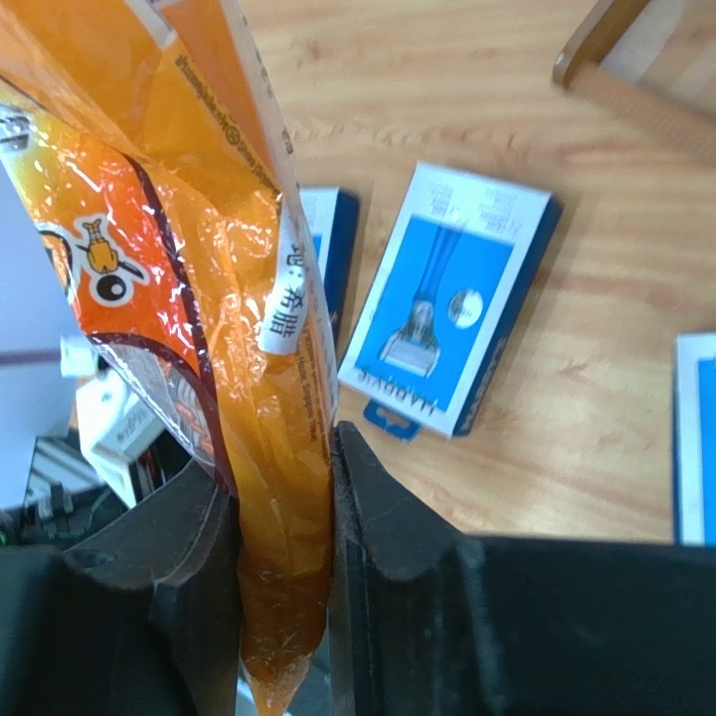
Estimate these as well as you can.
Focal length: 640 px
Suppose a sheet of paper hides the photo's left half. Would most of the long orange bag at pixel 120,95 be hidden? Yes
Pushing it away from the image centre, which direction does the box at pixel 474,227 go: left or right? Right
